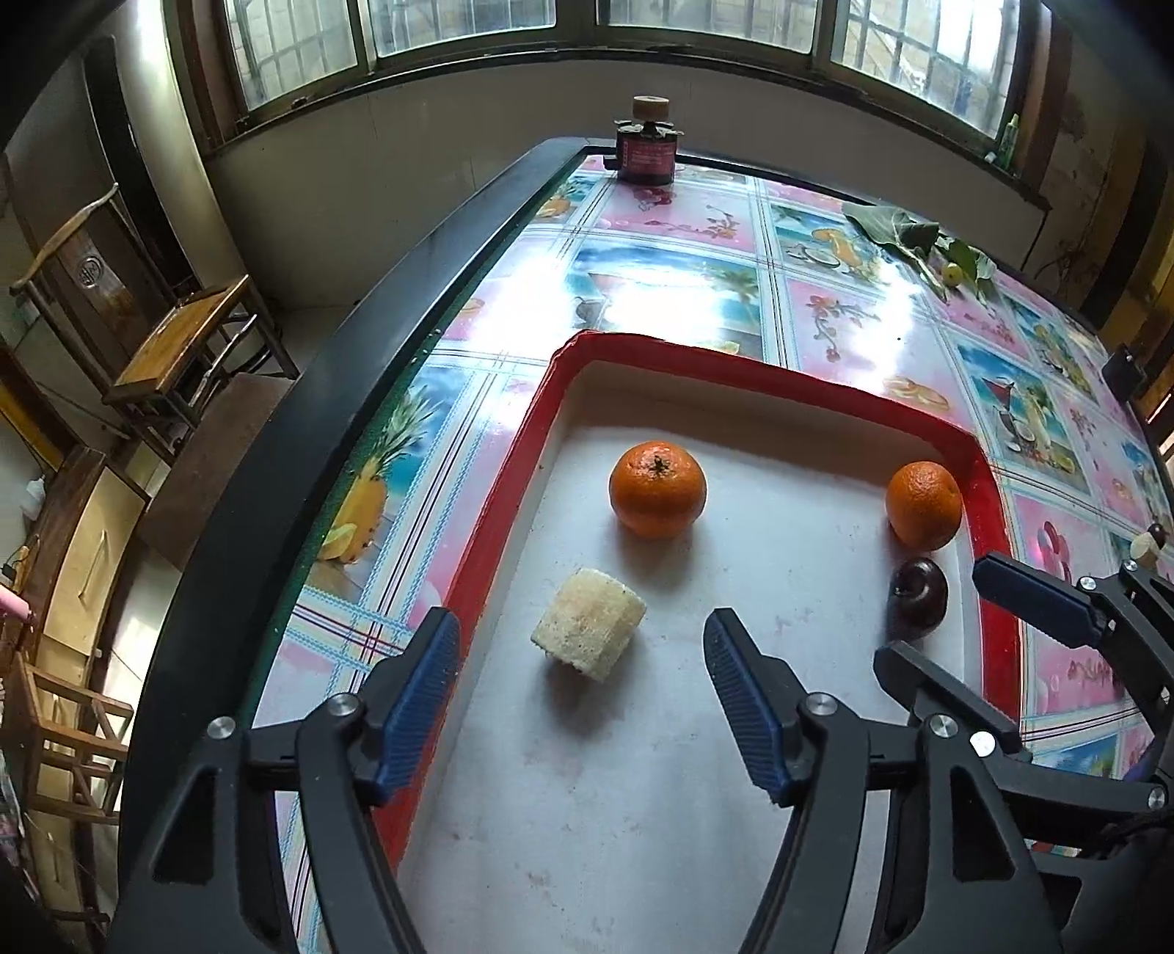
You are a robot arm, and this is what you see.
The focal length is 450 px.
how wide would u say the chunk at x=589, y=624 is
(Unit: m)

0.026 m

Find the distance between the dark jar at x=646, y=151 and the plum at x=918, y=596. (Unit: m)

0.413 m

Which is nearer to the camera, would you say: the chunk at x=589, y=624 or the dark jar at x=646, y=151?

The chunk

please estimate depth for the plum at x=918, y=596
(Unit: m)

0.127 m

